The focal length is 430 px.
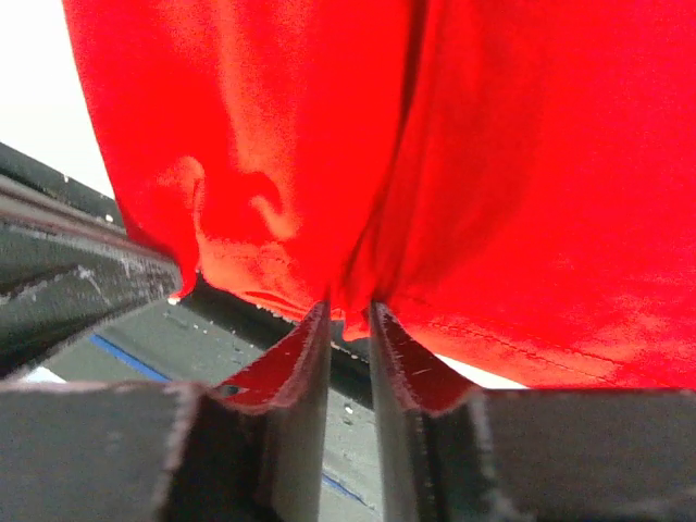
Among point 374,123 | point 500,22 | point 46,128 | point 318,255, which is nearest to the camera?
point 500,22

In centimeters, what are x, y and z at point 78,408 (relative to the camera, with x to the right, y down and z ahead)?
(-2.2, 1.3, 3.4)

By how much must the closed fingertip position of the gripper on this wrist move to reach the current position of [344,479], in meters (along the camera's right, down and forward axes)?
(-0.002, 0.094, 0.059)

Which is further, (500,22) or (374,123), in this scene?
(374,123)

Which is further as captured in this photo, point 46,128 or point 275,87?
point 46,128

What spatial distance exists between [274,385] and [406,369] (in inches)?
1.06

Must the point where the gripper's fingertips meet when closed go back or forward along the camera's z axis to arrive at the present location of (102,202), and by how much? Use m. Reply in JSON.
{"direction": "forward", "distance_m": 0.050}

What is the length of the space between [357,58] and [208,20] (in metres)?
0.05

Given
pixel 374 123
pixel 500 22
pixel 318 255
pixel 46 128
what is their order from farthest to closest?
1. pixel 46 128
2. pixel 318 255
3. pixel 374 123
4. pixel 500 22

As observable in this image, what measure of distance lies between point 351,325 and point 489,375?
53mm

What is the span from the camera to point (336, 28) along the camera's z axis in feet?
0.37

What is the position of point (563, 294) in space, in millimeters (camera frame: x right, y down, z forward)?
(61, 11, 122)

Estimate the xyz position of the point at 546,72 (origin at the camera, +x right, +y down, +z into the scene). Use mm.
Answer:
(46, -43, 100)

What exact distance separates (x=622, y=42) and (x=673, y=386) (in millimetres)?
97

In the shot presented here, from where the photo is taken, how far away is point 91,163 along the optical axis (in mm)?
189

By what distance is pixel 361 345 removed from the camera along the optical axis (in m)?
0.18

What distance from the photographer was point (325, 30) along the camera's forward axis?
0.11 metres

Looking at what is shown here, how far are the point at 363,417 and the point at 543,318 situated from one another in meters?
0.10

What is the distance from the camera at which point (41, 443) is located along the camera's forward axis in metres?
0.03

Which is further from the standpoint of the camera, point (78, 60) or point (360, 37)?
point (78, 60)

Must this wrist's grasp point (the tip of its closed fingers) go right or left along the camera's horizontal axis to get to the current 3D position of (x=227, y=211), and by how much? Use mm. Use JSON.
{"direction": "left", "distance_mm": 41}

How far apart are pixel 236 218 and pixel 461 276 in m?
0.08

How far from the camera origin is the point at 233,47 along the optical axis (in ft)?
0.41

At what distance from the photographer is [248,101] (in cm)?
12.9

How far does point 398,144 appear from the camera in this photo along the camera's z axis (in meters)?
0.12

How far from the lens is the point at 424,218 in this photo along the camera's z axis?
0.13 m

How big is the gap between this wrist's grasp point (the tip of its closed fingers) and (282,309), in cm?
2.9
